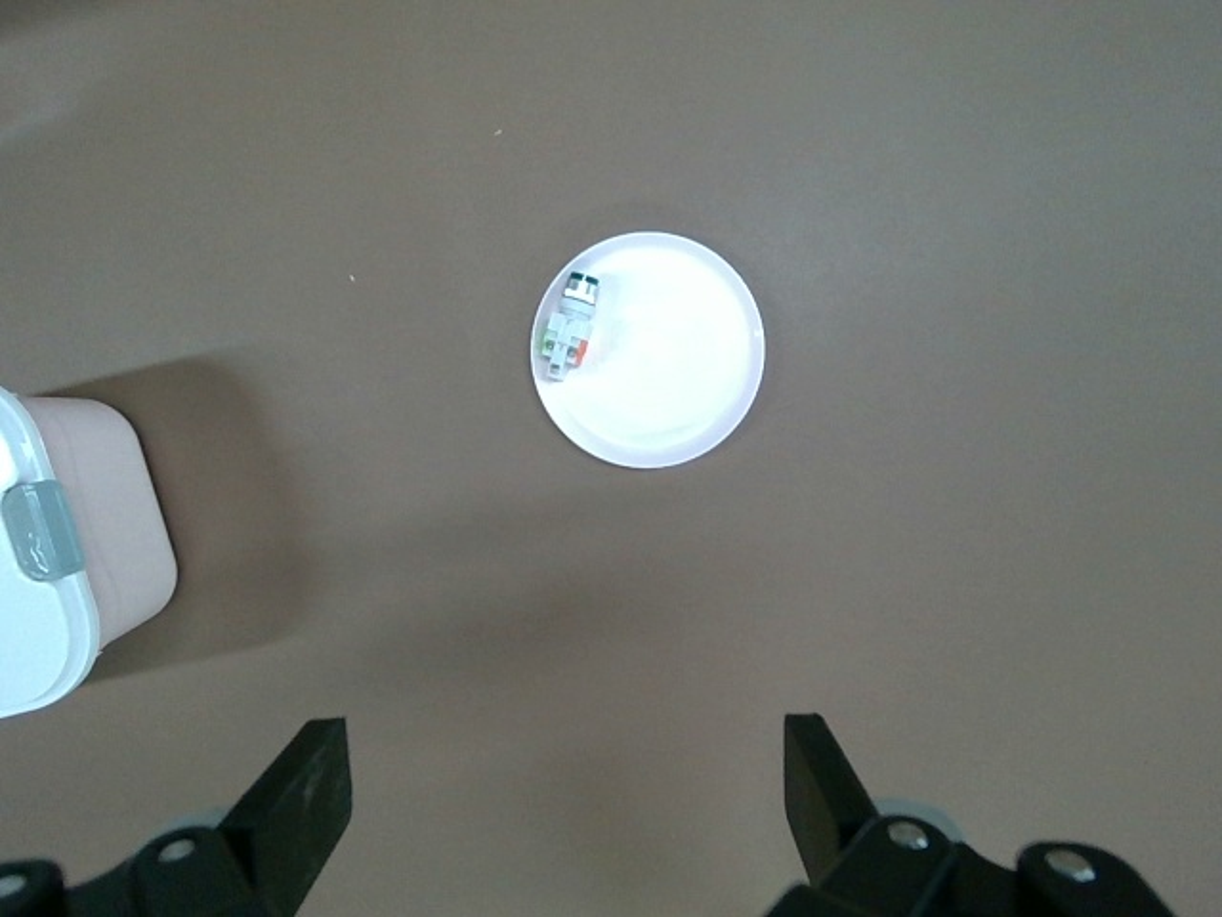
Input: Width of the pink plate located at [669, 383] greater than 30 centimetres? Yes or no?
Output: no
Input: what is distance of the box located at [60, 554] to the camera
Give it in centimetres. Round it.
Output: Maybe 49 centimetres.
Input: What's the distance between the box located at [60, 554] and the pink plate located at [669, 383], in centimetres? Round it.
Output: It comes to 45 centimetres.
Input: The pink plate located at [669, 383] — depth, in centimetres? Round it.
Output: 60 centimetres, roughly.
